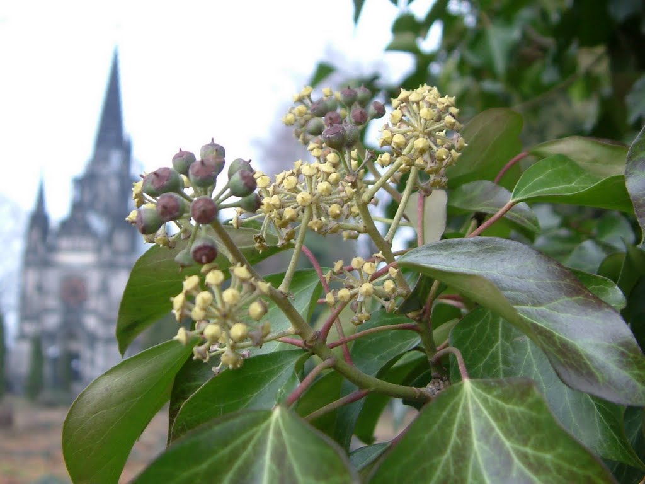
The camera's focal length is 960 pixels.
Find the distance between the green stem seen at (x=296, y=250) and the camera. Use inches. Format: JSON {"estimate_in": 11.0}
Quick one: is the flower cluster seen at (x=191, y=200) under 0.9 inches wide? Format: JSON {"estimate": false}
Which one is closer to the lens, the flower cluster seen at (x=191, y=200) or the ivy leaf seen at (x=167, y=283), in this image? Format: JSON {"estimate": "flower cluster"}
depth from camera for the reddish stem seen at (x=373, y=330)
Use inches. Format: JSON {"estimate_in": 12.0}
